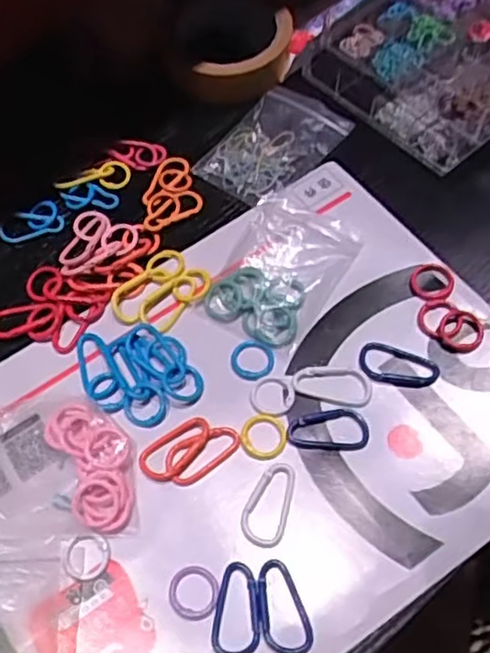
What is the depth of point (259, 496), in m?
0.360
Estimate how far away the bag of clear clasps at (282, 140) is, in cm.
47.8
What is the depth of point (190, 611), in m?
0.343
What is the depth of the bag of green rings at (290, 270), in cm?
42.8
